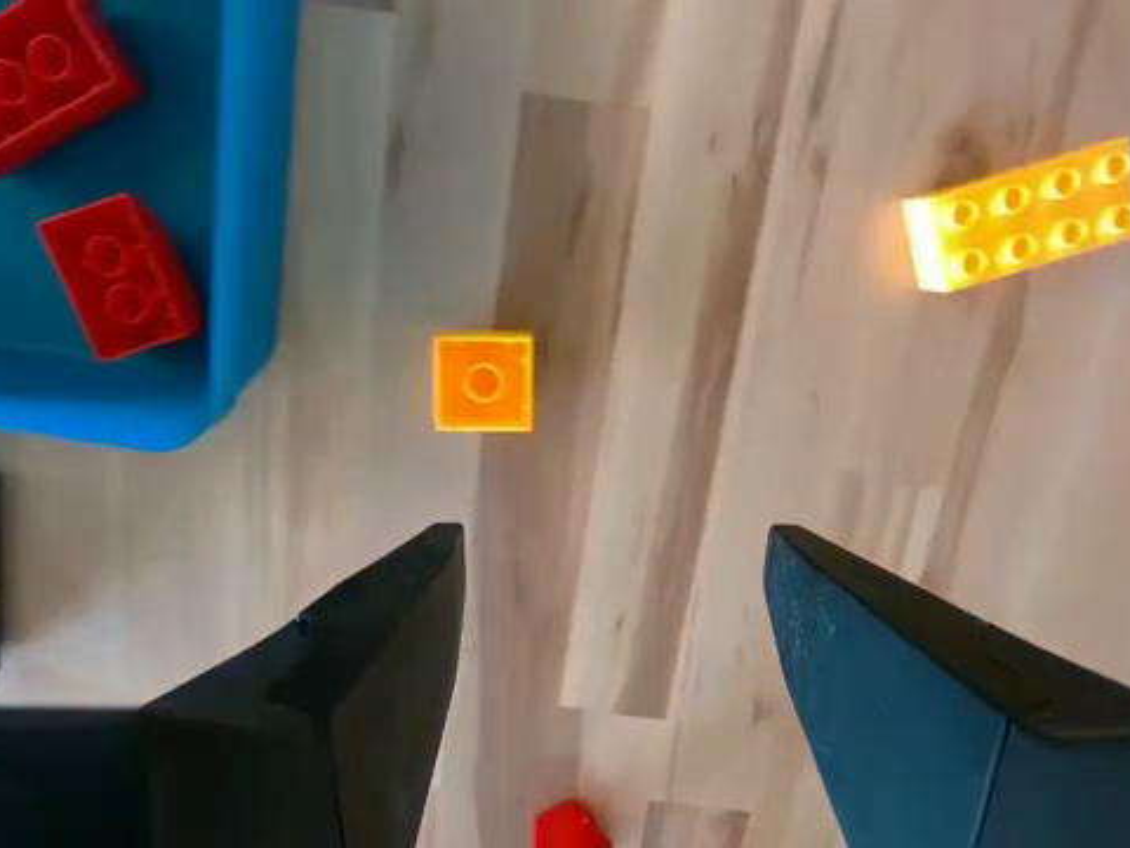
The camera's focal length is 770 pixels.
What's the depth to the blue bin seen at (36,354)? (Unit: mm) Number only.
278
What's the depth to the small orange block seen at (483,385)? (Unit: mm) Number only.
260
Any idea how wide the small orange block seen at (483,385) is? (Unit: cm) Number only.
3.5
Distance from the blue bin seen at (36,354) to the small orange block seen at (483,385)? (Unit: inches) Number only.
6.6
